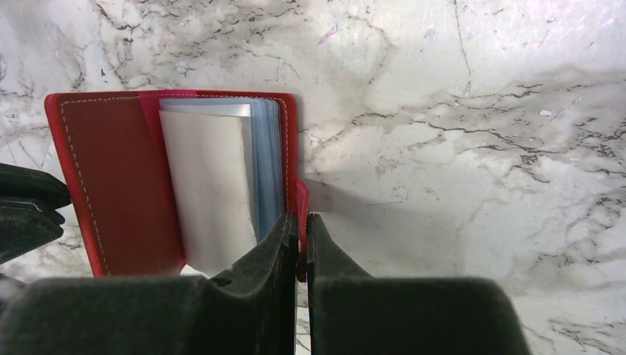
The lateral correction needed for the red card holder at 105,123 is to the left.
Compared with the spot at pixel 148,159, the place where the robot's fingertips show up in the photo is lower.
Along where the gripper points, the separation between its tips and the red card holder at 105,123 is 23 millimeters.
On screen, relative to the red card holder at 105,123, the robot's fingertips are lower.
